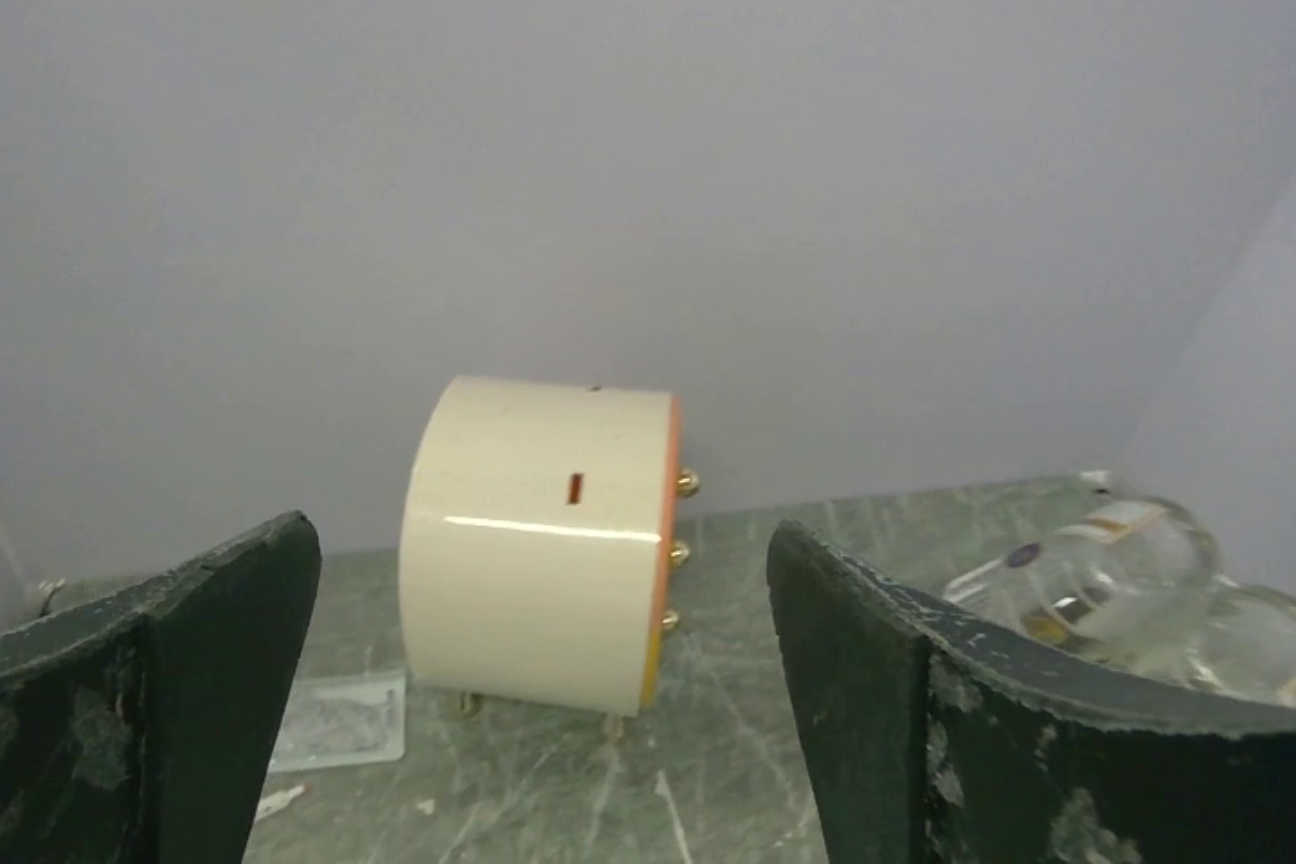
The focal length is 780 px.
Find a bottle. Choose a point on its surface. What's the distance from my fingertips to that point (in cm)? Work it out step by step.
Where the fingertips would meet: pixel (540, 528), depth ~ 14.9 cm
Bottle: pixel (1097, 589), depth ~ 53.3 cm
Forward = object depth - fingertip depth = 53.3 - 14.9 = 38.4 cm
Right of the fingertips ~ 37.0 cm
Down from the fingertips ~ 8.8 cm
Total distance = sqrt(forward**2 + right**2 + down**2) = sqrt(38.4**2 + 37.0**2 + 8.8**2) = 54.0 cm
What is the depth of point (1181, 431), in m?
0.840
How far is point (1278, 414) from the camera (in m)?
0.742
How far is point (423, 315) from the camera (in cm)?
65.1
